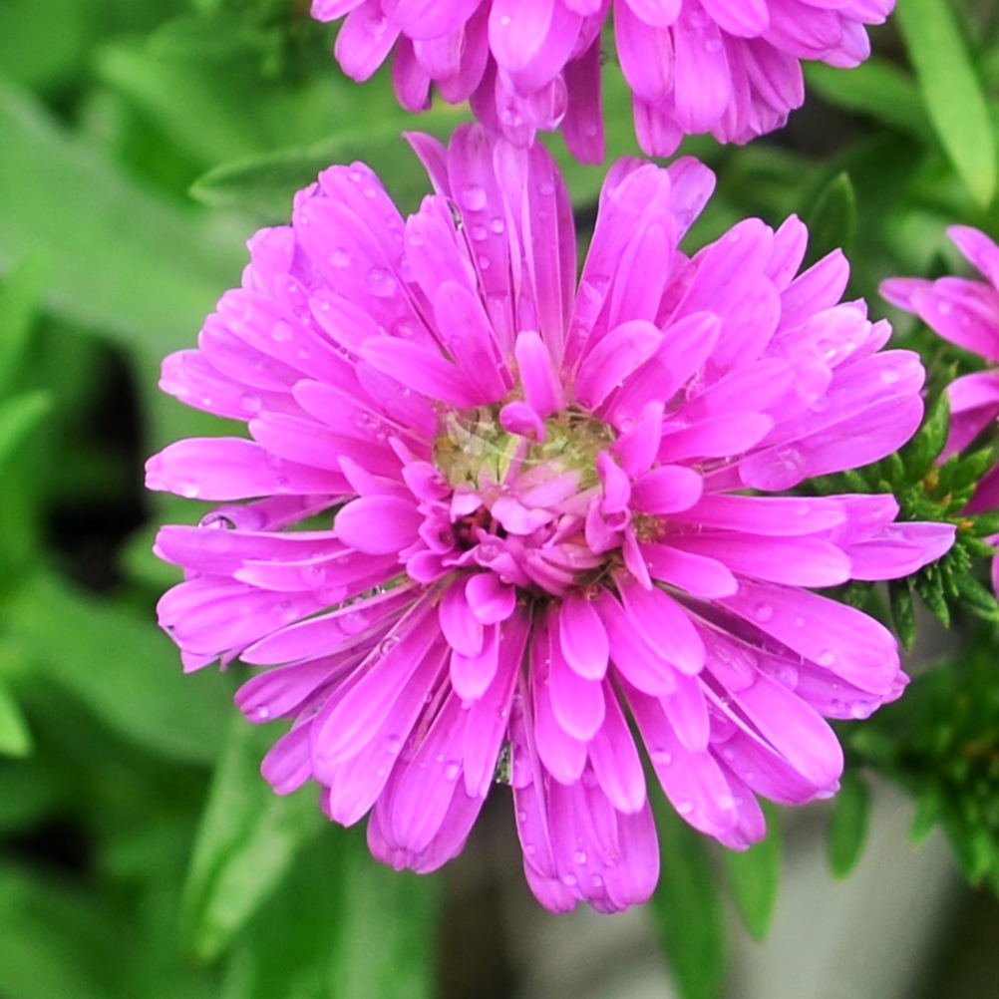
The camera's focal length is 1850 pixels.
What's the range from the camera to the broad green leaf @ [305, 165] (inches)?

That's 3.7 inches.

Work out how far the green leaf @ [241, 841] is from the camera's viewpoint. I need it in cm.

10.3 centimetres, roughly.

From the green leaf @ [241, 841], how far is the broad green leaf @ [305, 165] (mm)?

approx 38 millimetres

